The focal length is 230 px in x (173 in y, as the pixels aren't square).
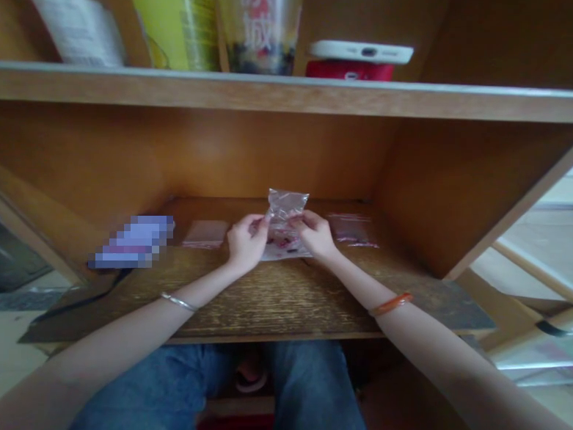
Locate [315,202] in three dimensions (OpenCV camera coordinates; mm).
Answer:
(77, -46, 637)

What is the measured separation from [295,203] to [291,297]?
199 mm

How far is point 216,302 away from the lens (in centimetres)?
33.4

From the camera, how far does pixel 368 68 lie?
227 mm

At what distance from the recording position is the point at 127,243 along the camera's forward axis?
401 mm

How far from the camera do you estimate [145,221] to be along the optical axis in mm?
432

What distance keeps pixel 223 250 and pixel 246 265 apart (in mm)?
105

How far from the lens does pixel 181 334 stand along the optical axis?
0.962 feet

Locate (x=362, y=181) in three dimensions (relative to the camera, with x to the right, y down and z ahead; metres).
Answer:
(0.201, -0.119, 0.623)

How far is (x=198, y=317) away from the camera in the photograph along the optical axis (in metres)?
0.31

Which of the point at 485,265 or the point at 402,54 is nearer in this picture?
the point at 402,54

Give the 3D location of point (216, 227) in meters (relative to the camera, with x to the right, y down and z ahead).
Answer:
(-0.153, 0.037, 0.512)

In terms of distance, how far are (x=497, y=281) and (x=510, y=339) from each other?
0.20 meters

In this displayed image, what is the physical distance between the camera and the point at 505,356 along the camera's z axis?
21.85 inches

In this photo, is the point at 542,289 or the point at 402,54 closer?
the point at 402,54

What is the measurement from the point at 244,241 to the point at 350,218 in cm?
27.0

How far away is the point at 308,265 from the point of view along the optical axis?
0.41 metres

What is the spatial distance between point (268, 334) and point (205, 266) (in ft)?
0.59

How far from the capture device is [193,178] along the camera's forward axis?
635 millimetres

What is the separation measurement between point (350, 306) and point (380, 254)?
0.549 ft
